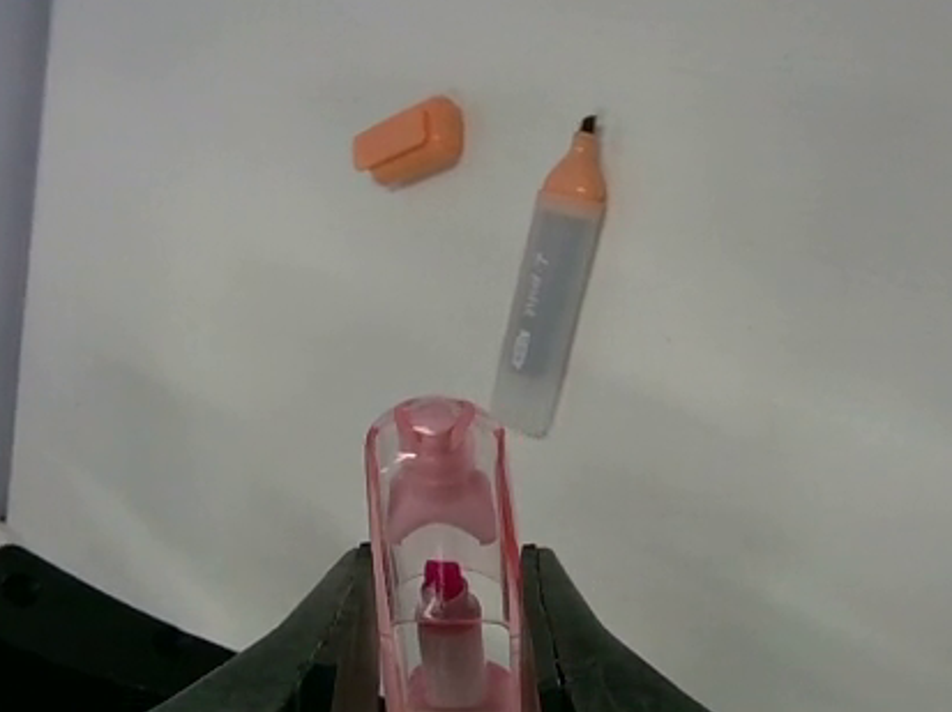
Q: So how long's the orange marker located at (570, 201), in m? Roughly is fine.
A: It's 0.10 m long.
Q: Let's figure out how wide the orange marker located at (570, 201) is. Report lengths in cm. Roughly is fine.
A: 2 cm or so.
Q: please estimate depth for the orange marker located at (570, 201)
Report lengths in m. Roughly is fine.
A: It's roughly 0.29 m from the lens.
